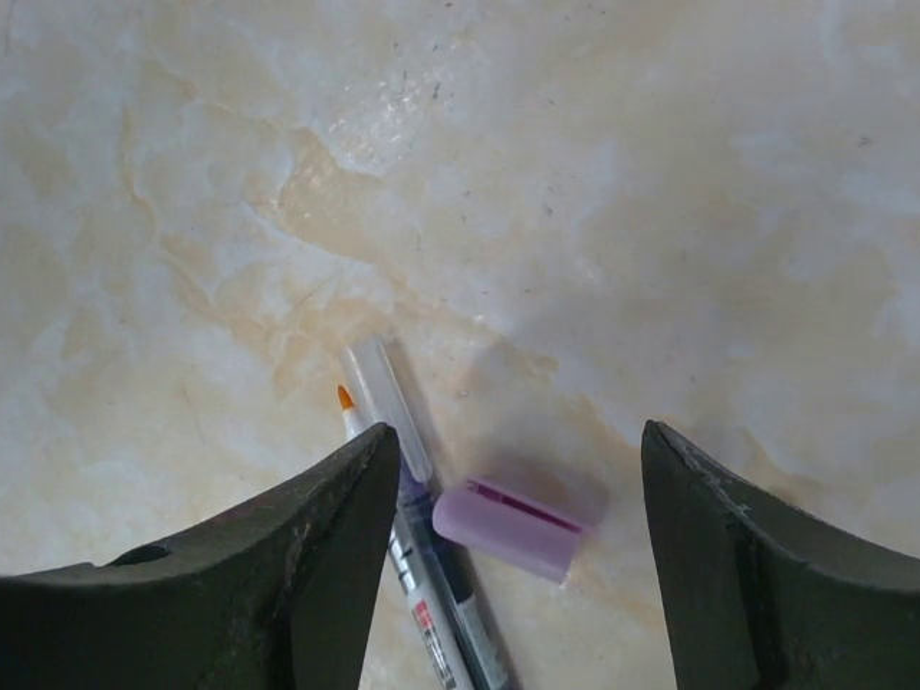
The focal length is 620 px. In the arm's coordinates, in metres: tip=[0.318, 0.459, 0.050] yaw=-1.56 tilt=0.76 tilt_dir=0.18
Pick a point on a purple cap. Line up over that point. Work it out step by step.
Purple cap: pixel (488, 518)
Going straight down, the gripper lands at: (538, 407)
Error right in the picture ≈ -0.010 m
Error up in the picture ≈ -0.027 m
Picture right, in the arm's axes = (cos(yaw), sin(yaw)) = (cos(-1.56), sin(-1.56)) = (0.011, -1.000)
Picture up, in the arm's axes = (-sin(yaw), cos(yaw)) = (1.000, 0.011)
Move = error right × picture right + error up × picture up = -0.010 × (0.011, -1.000) + (-0.027) × (1.000, 0.011) = (-0.027, 0.010) m
New position = tip + move = (0.318, 0.459) + (-0.027, 0.010) = (0.291, 0.469) m
Distance to move = √((-0.027)² + 0.010²) = 0.029 m
Lined up already (within 0.02 m)? 0.029 ≥ 0.02, so no
